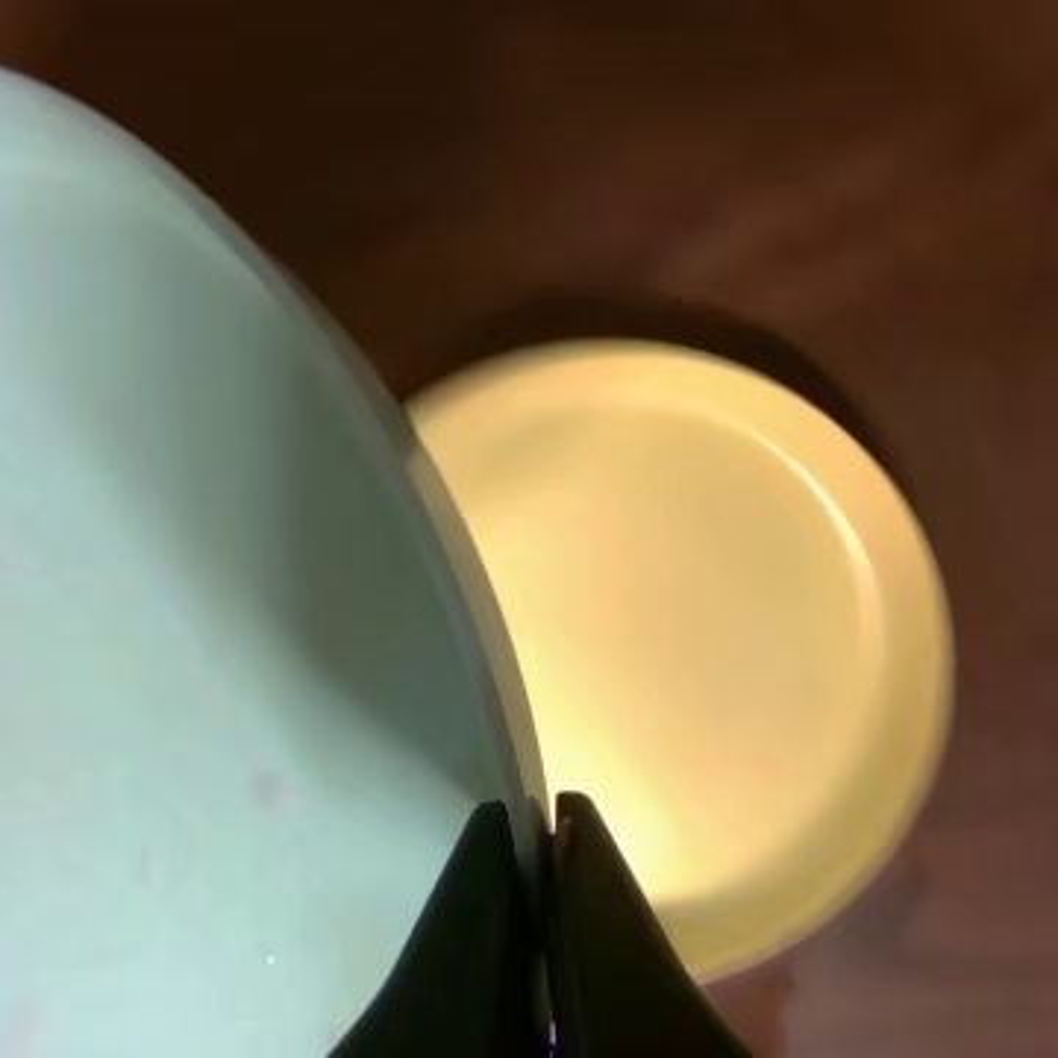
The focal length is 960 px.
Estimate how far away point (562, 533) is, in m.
0.270
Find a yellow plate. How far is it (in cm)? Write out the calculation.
Location: (715, 583)
Opposite edges: (619, 342), (830, 916)
Size in pixels = √((830 − 619)² + (916 − 342)²) = 612 px
Physical size ≈ 18.4 cm
Distance from the camera = focal length × physical size ÷ size in pixels = 960 × 18.4 ÷ 612 = 28.9 cm
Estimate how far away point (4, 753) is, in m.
0.138
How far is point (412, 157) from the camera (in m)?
0.254
